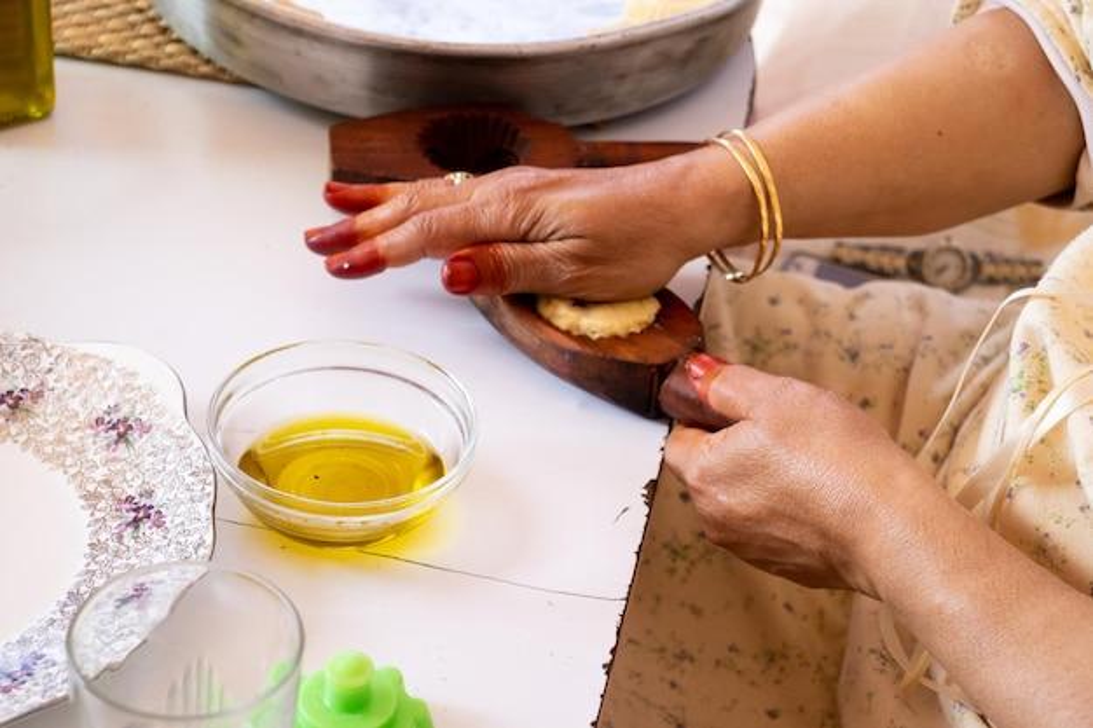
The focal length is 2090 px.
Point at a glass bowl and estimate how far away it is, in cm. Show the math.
Location: (341, 393)
Edges: (208, 425), (477, 432)
Apparent size = √((477 - 208)² + (432 - 425)²) = 269 px
Actual size ≈ 10.4 cm
Depth = focal length · actual size / apparent size = 2090 · 10.4 / 269 = 80.8 cm
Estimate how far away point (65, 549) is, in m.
0.735
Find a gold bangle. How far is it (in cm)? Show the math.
Location: (763, 203)
Edges: (741, 130), (756, 276)
Apparent size = √((756 - 741)² + (276 - 130)²) = 147 px
Actual size ≈ 6.3 cm
Depth = focal length · actual size / apparent size = 2090 · 6.3 / 147 = 89.6 cm
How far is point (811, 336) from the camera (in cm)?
97.4
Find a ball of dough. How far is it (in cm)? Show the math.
Location: (599, 316)
Edges: (540, 315), (655, 318)
Apparent size = √((655 - 540)² + (318 - 315)²) = 115 px
Actual size ≈ 4.7 cm
Depth = focal length · actual size / apparent size = 2090 · 4.7 / 115 = 85.4 cm
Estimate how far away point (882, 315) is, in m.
0.982
